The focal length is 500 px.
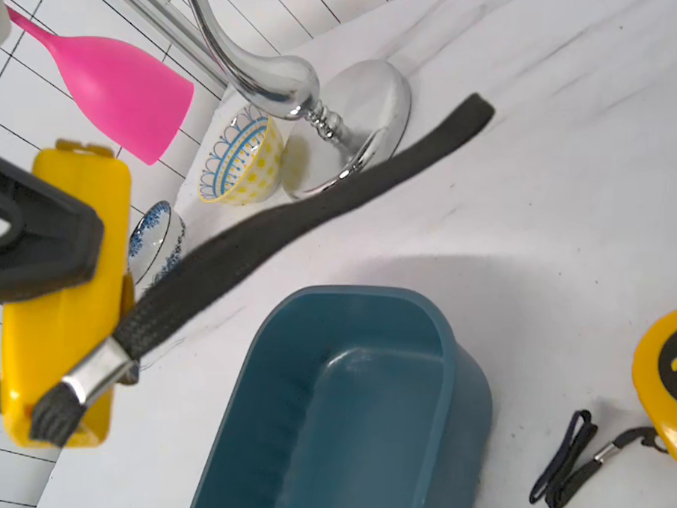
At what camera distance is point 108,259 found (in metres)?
0.112

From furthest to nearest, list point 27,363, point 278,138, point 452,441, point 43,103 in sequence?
point 43,103 → point 278,138 → point 452,441 → point 27,363

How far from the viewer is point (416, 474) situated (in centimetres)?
28.6

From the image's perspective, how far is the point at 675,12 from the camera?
1.056 feet

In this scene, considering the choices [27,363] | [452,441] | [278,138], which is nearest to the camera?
[27,363]

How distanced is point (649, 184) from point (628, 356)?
0.090 m

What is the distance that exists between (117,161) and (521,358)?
0.233 meters

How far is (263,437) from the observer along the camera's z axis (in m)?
0.337

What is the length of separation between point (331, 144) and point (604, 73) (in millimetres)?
226

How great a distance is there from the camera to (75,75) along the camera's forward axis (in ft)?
1.427

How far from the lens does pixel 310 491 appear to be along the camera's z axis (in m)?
0.330

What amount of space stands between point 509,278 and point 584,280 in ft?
0.141

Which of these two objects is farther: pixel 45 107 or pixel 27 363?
pixel 45 107

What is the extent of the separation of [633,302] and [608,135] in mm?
104

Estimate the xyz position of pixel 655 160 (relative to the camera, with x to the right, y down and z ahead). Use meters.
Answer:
(0.169, -0.045, 0.286)

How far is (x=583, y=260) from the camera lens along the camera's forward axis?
0.933 ft

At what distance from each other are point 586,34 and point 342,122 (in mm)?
204

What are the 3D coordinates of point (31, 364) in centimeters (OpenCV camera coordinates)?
(-6.3, 2.1, 9.8)

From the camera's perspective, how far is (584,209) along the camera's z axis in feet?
0.982

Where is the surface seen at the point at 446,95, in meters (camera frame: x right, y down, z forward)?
(0.087, -0.121, 0.436)

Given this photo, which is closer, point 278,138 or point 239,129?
point 278,138

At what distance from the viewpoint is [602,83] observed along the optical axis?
0.334 meters

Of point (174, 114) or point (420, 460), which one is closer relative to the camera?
point (420, 460)
